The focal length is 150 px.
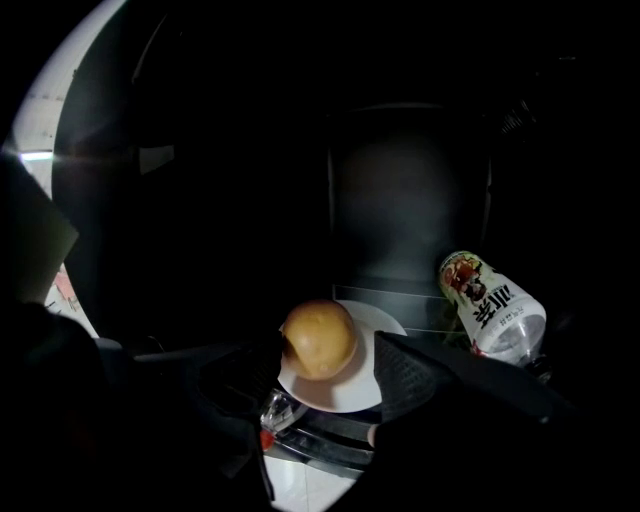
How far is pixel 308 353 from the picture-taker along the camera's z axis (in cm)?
9.4

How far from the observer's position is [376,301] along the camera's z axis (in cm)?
29.0

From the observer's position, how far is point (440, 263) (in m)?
0.243

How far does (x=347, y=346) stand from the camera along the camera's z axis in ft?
0.330

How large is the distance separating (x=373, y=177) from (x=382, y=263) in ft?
0.536

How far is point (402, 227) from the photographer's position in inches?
10.02

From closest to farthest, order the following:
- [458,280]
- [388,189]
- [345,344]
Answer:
[345,344], [458,280], [388,189]

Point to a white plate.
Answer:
(389, 327)

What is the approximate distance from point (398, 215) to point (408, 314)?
19.1cm

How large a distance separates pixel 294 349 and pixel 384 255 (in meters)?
0.242

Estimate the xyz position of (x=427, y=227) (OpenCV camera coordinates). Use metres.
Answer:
(0.187, -0.052, 0.236)

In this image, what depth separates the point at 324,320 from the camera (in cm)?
10.1

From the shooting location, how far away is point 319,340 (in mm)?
96

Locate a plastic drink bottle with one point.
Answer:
(491, 306)

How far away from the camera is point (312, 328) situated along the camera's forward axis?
98 millimetres

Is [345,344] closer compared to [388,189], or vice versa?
[345,344]

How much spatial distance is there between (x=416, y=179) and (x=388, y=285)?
8.08 inches

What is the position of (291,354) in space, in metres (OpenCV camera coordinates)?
(-0.022, 0.070, 0.097)
